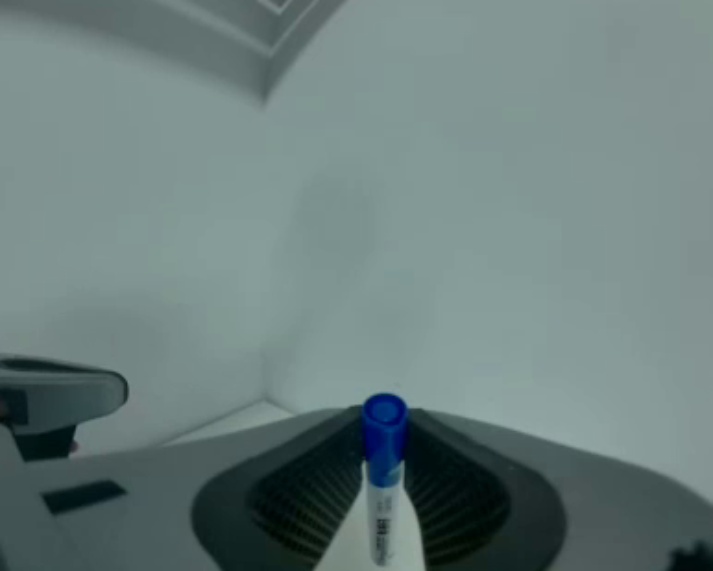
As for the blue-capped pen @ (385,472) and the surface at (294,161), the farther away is the surface at (294,161).
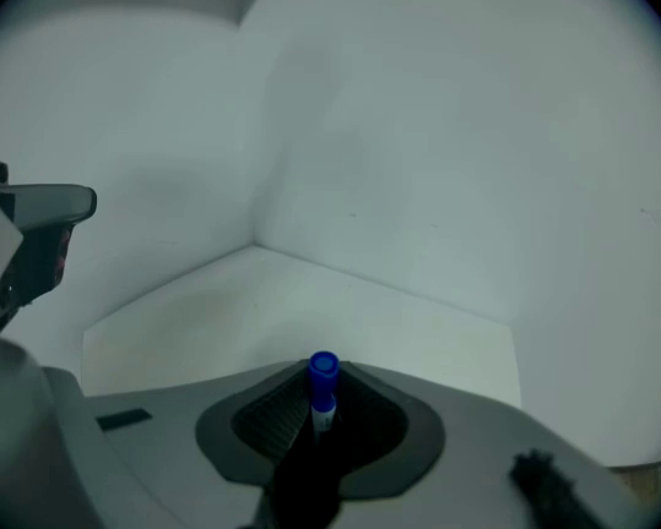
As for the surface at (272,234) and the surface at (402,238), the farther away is the surface at (272,234).
